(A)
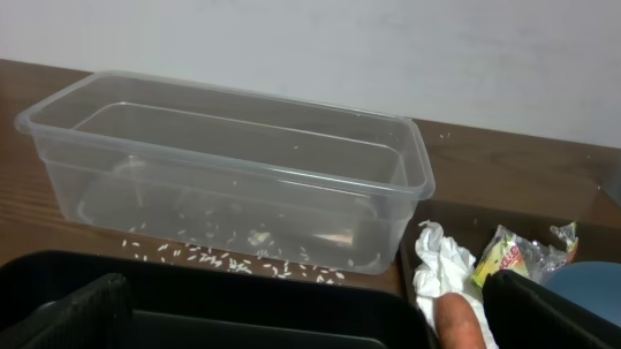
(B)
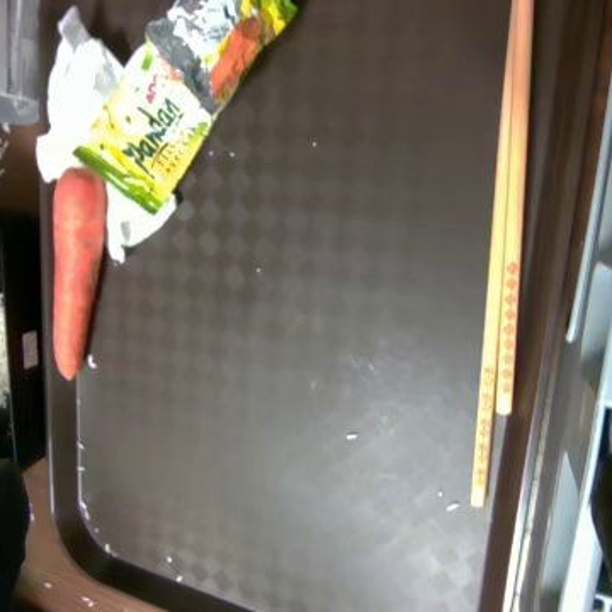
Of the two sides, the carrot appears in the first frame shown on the right.
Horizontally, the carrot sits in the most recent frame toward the left.
